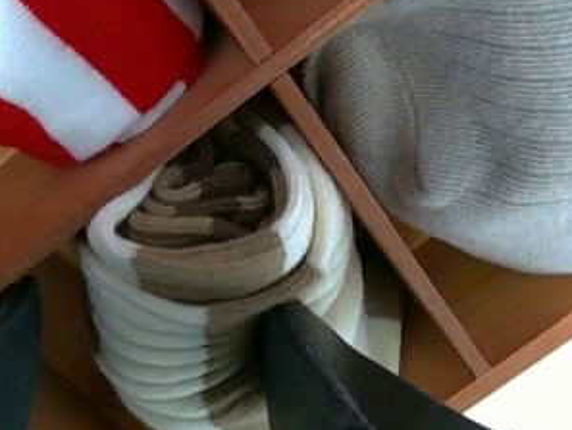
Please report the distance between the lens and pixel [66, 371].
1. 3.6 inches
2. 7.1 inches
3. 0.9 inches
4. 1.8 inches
2
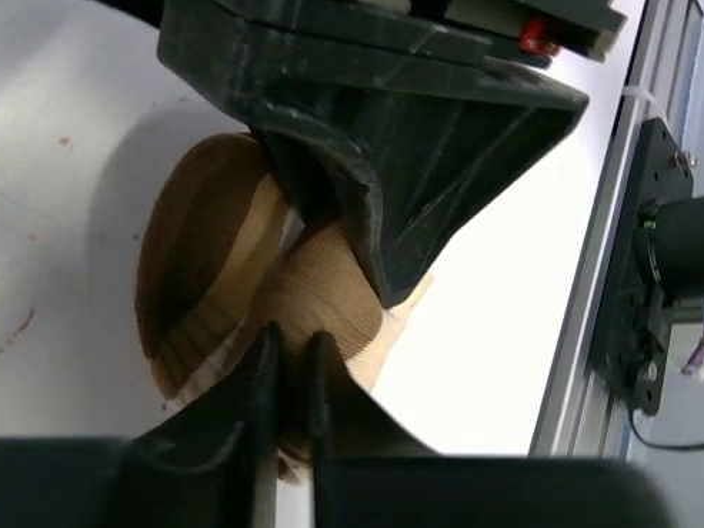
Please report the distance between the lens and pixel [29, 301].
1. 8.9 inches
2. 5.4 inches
2
